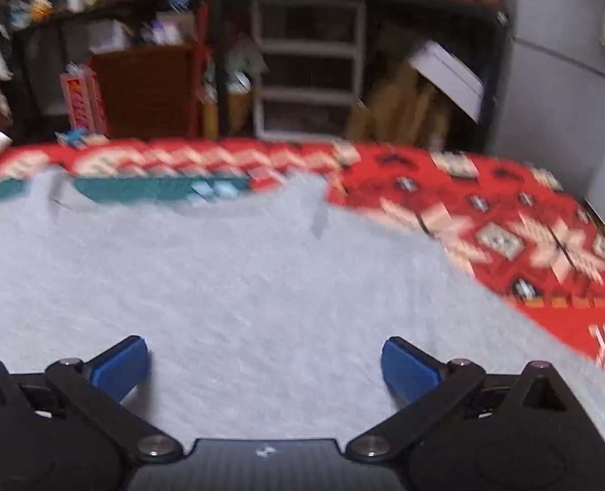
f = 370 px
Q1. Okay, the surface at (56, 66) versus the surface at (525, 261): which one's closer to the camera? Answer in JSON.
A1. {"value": "surface at (525, 261)"}

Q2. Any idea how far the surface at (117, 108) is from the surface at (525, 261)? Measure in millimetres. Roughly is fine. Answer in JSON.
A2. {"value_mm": 1627}

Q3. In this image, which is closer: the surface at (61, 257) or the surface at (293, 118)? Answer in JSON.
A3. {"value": "surface at (61, 257)"}

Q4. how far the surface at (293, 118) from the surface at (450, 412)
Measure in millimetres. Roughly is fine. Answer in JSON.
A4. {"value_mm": 1594}

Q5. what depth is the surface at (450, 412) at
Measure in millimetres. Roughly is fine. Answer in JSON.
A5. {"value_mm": 68}

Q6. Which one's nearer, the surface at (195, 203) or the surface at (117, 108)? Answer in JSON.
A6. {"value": "surface at (195, 203)"}

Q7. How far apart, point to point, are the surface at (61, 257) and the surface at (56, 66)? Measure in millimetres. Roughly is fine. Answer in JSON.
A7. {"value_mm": 2246}

